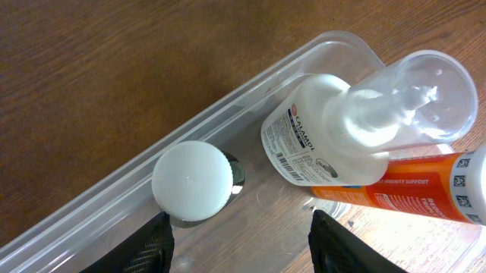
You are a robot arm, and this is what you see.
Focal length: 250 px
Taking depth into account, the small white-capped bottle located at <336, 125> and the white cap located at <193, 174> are 0.064 m apart.
